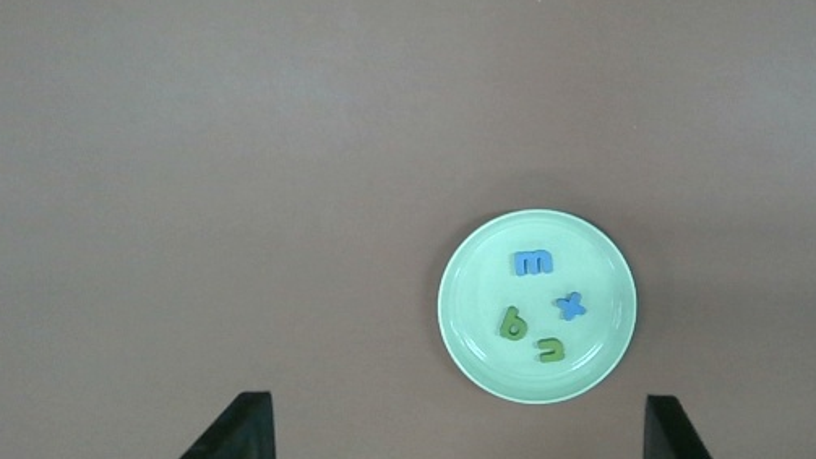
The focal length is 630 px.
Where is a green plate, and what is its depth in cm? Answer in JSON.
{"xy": [537, 295], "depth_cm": 65.1}
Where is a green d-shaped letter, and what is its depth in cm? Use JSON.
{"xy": [513, 328], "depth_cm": 65.1}
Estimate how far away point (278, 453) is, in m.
0.665
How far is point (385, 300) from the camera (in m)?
0.654
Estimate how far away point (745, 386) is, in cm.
66.7
